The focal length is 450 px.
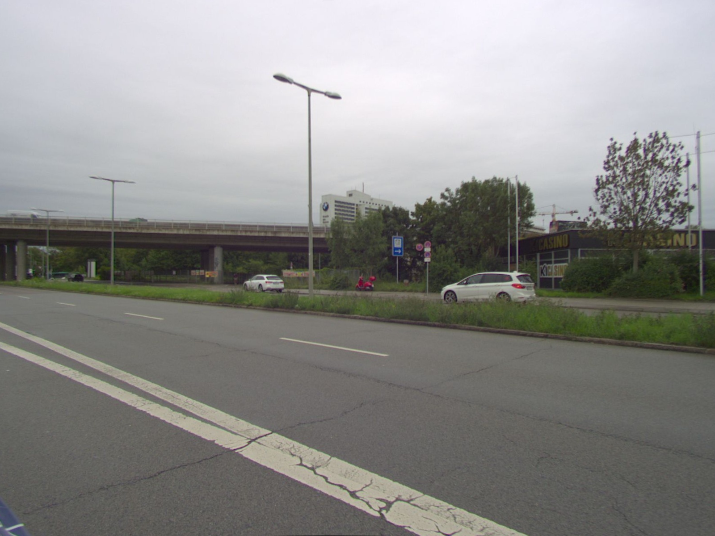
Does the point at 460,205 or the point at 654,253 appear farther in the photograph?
the point at 460,205

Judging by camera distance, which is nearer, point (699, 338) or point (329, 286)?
point (699, 338)

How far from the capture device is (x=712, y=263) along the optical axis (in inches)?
941

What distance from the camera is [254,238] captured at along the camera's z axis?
6310cm

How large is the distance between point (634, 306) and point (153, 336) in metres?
21.7

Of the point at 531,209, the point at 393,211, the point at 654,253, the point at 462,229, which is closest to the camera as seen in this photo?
the point at 654,253

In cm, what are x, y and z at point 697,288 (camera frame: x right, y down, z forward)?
(1751, 102, 2412)

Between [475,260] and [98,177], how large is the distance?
29.7 meters

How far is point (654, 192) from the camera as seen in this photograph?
25687 millimetres

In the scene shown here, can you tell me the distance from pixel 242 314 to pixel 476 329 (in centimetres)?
805

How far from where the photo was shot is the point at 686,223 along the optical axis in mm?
23191

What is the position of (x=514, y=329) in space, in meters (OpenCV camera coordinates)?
(3.48, 1.32, 10.15)

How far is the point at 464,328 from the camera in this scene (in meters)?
10.7

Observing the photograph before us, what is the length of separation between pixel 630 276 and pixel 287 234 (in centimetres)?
4338

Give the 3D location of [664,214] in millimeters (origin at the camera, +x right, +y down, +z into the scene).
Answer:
(15505, -2662, 23542)

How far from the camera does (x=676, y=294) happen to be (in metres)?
23.0

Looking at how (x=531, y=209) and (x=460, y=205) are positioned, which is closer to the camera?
(x=531, y=209)

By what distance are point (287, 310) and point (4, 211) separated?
68731mm

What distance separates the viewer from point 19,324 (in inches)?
476

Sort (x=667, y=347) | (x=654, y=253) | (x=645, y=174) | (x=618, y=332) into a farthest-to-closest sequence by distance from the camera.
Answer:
(x=654, y=253) → (x=645, y=174) → (x=618, y=332) → (x=667, y=347)

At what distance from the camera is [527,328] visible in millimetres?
9999

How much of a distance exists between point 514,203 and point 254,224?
125 feet

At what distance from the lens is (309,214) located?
16921 mm
